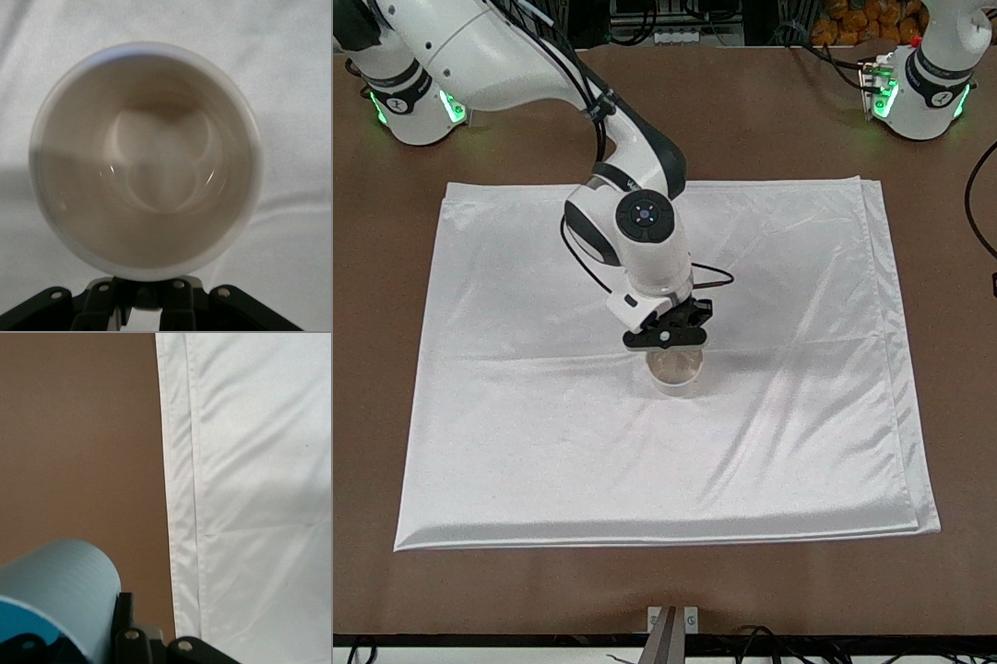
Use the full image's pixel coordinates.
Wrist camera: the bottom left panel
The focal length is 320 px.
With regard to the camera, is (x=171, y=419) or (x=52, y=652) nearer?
(x=52, y=652)

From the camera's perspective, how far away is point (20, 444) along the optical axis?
478mm

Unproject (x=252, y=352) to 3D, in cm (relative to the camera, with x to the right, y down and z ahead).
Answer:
(11.7, -19.7, 44.2)

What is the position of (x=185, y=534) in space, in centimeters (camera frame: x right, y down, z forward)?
(3.0, 5.6, 50.0)

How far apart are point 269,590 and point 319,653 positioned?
13.9cm

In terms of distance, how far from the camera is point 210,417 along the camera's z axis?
0.461 meters

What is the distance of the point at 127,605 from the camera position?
144mm

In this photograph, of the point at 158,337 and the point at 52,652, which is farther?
the point at 158,337

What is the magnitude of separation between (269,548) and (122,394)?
0.318 m

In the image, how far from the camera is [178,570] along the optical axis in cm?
51.3

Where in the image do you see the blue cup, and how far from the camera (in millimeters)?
[13, 623], 172 millimeters

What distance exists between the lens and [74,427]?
471 mm

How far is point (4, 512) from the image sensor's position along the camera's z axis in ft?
1.648

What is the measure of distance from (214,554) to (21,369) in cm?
40.5

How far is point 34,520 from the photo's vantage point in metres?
0.504

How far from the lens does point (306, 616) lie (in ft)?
1.712

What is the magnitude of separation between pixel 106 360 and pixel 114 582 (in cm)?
37.8

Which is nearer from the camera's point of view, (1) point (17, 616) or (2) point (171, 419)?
(1) point (17, 616)
